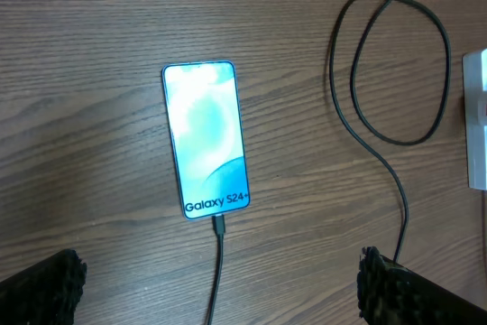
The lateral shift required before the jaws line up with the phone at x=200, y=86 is 0.024 m left.
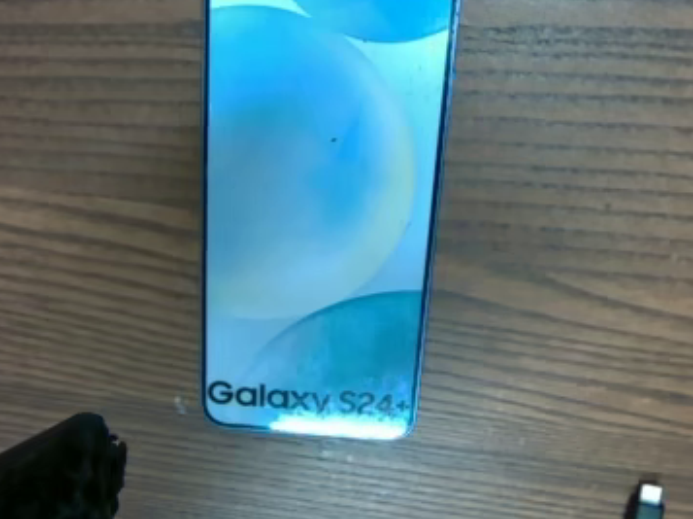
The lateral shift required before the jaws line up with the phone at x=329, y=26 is 0.027 m left.
